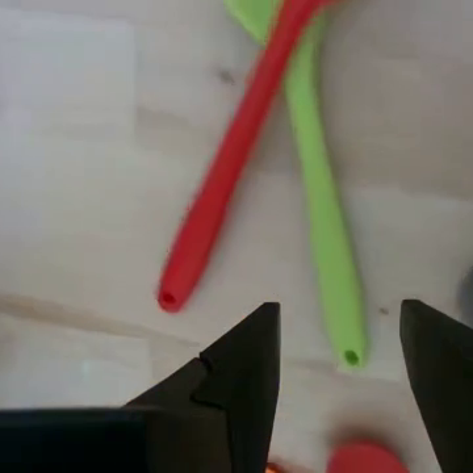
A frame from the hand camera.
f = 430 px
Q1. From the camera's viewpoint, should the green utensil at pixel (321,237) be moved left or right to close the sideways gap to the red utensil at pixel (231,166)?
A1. Left

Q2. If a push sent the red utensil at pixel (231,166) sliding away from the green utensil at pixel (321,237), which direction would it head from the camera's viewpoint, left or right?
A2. Left

